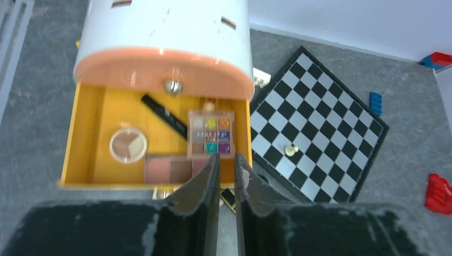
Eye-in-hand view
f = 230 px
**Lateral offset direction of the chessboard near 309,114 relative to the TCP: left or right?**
Right

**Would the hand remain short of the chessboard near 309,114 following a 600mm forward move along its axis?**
No

